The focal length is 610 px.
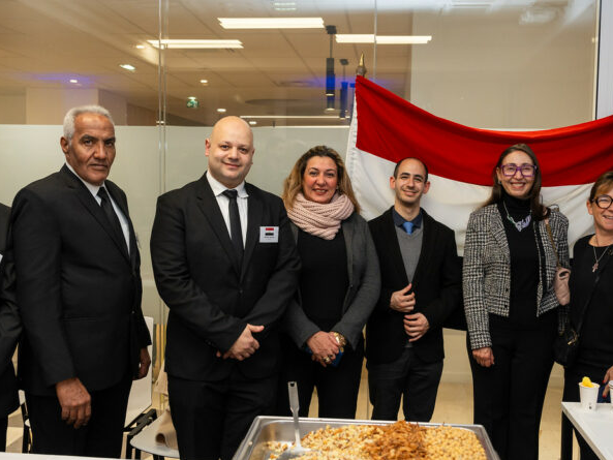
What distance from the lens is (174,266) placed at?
2555 millimetres

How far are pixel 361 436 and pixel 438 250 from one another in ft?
5.13

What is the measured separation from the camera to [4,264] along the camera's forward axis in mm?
2365

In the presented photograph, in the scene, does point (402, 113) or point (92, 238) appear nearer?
point (92, 238)

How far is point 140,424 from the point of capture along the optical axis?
3139 mm

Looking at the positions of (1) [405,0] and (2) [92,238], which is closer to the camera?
(2) [92,238]

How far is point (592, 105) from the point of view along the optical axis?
357cm

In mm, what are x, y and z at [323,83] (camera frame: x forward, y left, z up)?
(3770, -105, 909)

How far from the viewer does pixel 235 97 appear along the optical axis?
3.85 meters

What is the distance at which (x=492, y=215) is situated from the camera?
3.00 meters

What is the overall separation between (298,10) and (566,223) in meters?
2.06

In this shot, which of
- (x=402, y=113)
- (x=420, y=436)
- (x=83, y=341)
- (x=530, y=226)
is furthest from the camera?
(x=402, y=113)

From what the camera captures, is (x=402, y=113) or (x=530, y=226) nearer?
(x=530, y=226)

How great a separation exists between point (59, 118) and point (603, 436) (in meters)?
3.57

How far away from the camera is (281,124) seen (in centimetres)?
381

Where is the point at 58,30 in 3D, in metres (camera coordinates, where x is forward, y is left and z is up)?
(3.96, 1.59, 1.28)

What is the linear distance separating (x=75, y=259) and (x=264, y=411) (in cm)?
101

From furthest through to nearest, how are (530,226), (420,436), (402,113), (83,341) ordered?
1. (402,113)
2. (530,226)
3. (83,341)
4. (420,436)

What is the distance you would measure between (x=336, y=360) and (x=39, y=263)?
136 cm

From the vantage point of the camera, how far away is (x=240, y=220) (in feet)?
8.76

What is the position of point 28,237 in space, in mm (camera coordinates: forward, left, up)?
(2367, 1059, -27)

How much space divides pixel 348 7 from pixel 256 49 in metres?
0.63

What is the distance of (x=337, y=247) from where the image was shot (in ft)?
9.59
